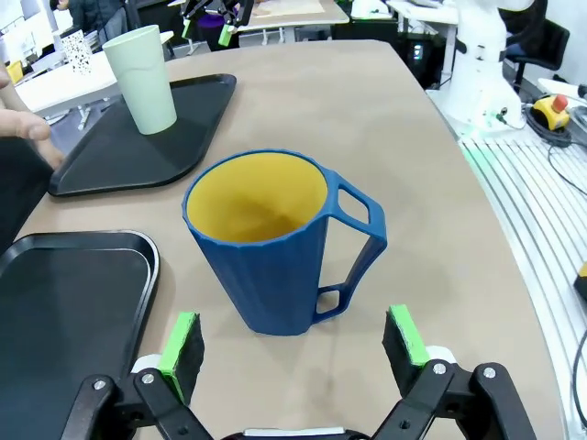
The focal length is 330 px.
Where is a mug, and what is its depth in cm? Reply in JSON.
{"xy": [261, 248], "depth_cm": 14.6}
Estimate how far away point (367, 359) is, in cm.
21.5
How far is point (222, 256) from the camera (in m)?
0.156
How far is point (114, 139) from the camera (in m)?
0.480
